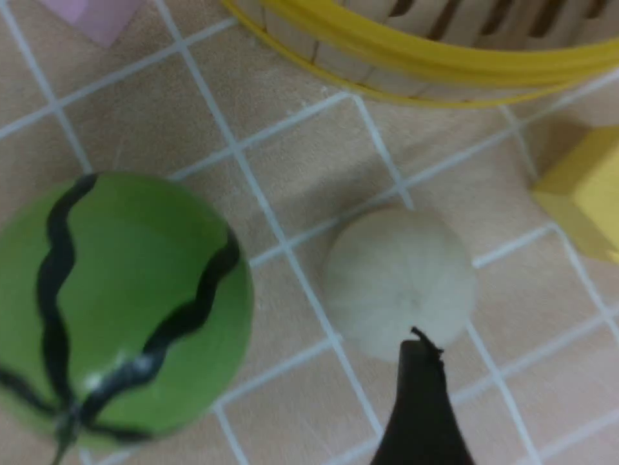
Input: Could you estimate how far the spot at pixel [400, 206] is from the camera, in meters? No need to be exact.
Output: 0.22 m
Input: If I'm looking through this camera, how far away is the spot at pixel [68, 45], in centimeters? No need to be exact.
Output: 21 cm
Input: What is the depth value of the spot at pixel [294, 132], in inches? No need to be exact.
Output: 8 in
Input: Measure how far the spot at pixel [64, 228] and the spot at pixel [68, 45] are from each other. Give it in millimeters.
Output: 92 mm
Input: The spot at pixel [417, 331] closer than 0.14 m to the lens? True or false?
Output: false
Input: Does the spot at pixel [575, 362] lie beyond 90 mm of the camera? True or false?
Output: true
